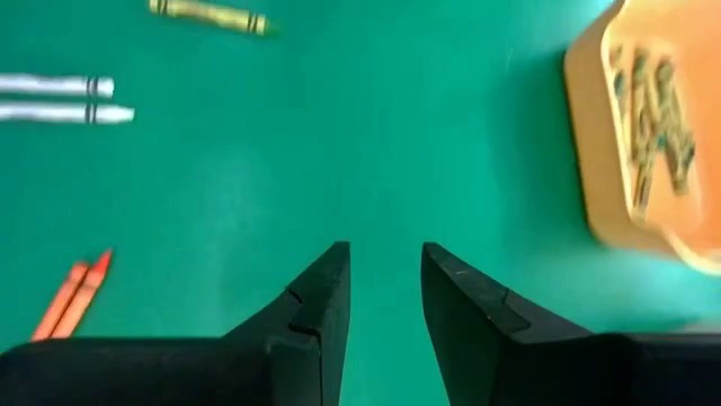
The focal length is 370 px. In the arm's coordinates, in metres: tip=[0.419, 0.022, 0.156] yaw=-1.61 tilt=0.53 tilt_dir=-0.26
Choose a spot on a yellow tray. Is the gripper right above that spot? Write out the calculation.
Yellow tray: at (667, 29)
Where the gripper would land: (345, 259)
Gap right in the picture ≈ 0.272 m
Gap up in the picture ≈ 0.193 m
Picture right, in the arm's axes = (cos(yaw), sin(yaw)) = (cos(-1.61), sin(-1.61)) = (-0.039, -0.999)
Picture up, in the arm's axes = (-sin(yaw), cos(yaw)) = (0.999, -0.039)
Move = gap right × picture right + gap up × picture up = 0.272 × (-0.039, -0.999) + 0.193 × (0.999, -0.039) = (0.182, -0.279) m
Goal = tip + move = (0.419, 0.022) + (0.182, -0.279) = (0.601, -0.257) m
Length of the move = √(0.182² + (-0.279)²) = 0.333 m
Lined up (within 0.02 m)? 0.333 ≥ 0.02, so no
